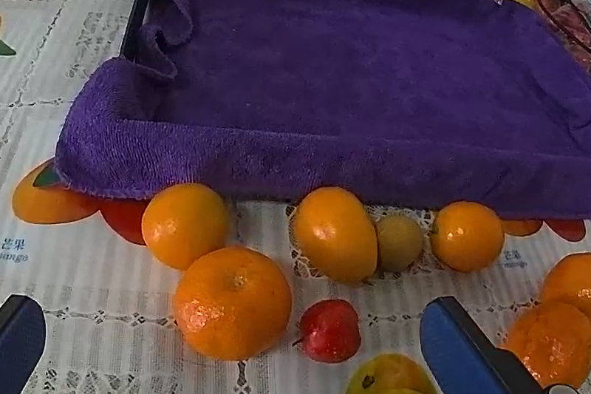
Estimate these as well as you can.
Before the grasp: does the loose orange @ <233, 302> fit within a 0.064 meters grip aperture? Yes
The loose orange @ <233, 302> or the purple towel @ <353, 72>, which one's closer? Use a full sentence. Between the loose orange @ <233, 302> and the purple towel @ <353, 72>, the nearer to the camera turns out to be the loose orange.
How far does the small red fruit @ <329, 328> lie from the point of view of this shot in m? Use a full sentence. The small red fruit @ <329, 328> has a depth from the camera of 0.151 meters.
